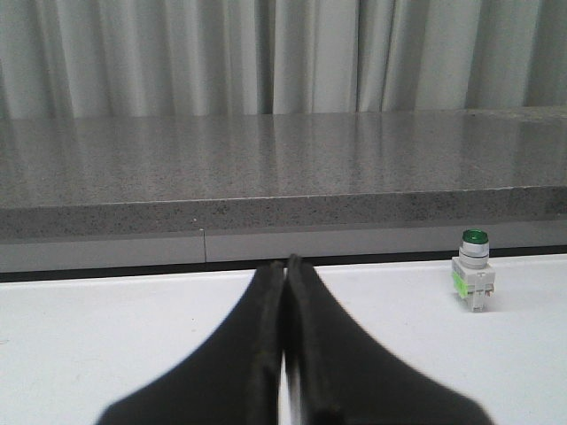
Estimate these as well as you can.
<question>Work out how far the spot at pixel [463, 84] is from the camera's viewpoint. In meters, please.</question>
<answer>roughly 1.126m</answer>
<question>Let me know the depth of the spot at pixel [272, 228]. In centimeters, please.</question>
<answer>roughly 53.2cm</answer>
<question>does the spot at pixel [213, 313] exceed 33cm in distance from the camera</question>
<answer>yes</answer>
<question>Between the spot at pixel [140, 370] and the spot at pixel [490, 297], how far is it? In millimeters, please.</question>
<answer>roughly 363mm</answer>
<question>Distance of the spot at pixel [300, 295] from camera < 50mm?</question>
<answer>no</answer>
